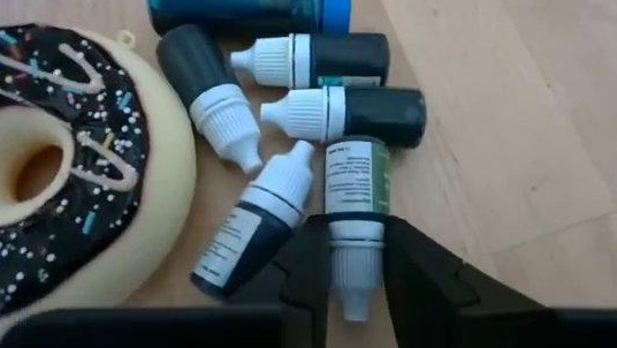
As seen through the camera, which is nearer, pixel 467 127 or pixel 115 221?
pixel 115 221

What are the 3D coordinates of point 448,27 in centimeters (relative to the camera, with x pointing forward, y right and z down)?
(14.2, 5.5, -5.7)

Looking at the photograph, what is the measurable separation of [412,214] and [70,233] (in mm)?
93

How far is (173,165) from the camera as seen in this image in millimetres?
100

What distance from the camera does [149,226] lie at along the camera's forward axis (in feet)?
0.30

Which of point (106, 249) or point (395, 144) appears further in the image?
point (395, 144)

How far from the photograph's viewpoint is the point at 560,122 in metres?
0.13

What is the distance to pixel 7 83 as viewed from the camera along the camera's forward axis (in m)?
0.10

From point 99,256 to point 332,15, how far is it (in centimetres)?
9.6

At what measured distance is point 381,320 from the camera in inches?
4.21

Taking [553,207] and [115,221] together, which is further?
[553,207]

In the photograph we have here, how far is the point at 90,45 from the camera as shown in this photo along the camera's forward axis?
99 millimetres

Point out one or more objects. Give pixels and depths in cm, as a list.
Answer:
- chocolate-frosted donut [51,154]: 10.6 cm
- white cap [357,263]: 9.5 cm

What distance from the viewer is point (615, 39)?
0.14 m

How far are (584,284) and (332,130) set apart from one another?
0.301ft

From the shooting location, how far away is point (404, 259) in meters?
0.08

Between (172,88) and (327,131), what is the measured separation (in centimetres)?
5.0

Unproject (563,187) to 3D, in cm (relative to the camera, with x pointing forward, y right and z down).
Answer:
(12.3, 8.6, 0.4)
